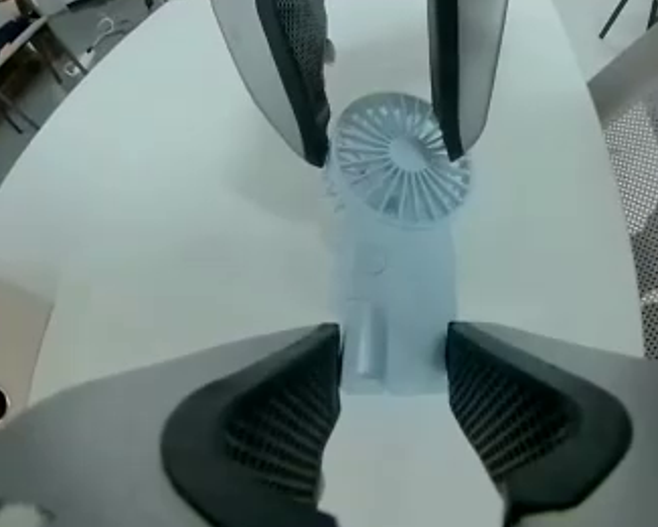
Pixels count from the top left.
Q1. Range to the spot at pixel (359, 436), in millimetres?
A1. 135 millimetres

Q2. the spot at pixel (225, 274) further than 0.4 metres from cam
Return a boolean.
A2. false

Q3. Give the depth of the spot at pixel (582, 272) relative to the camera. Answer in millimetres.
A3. 126 millimetres

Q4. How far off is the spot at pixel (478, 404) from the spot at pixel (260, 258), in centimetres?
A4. 12.6 centimetres

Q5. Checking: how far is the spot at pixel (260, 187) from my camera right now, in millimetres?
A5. 189 millimetres

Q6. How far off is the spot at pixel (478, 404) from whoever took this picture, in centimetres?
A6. 10.4 centimetres

